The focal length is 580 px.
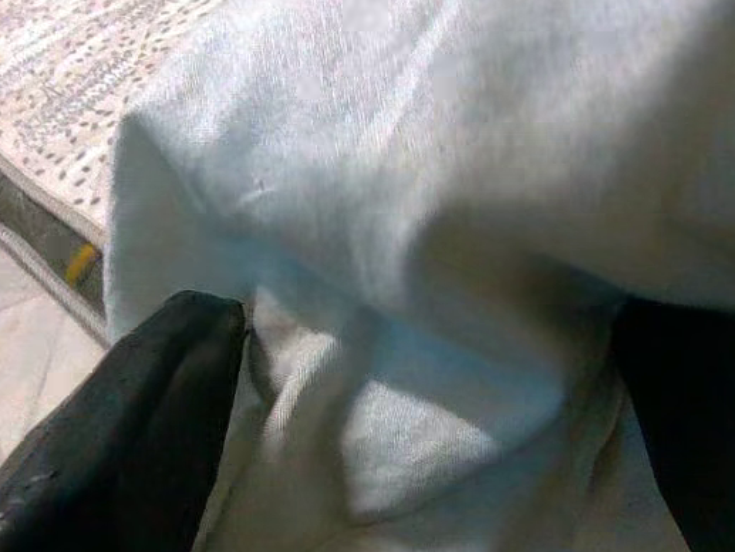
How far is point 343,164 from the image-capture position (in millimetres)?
68

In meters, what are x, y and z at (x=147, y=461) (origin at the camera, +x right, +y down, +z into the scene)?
(-0.024, 0.020, 0.065)

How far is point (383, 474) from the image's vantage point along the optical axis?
88mm

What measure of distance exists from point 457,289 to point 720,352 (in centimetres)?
3.5

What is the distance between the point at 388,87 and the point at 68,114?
0.48 meters

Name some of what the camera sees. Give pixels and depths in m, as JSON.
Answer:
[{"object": "pillow fabric", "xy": [430, 155], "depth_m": 0.061}]

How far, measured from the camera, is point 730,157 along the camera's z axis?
2.20 inches

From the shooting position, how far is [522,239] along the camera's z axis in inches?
2.43

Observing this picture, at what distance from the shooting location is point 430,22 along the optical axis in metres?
0.06

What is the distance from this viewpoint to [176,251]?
10.2cm

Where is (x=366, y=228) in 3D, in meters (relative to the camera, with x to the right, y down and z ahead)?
(0.000, -0.006, 0.069)

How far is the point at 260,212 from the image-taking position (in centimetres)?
7.9

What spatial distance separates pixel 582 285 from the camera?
74 millimetres

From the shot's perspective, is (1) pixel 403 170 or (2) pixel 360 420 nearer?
(1) pixel 403 170

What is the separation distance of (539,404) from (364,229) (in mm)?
34

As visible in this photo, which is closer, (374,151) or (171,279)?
(374,151)

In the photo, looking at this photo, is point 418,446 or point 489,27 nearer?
point 489,27

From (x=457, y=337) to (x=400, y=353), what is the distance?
0.01 meters
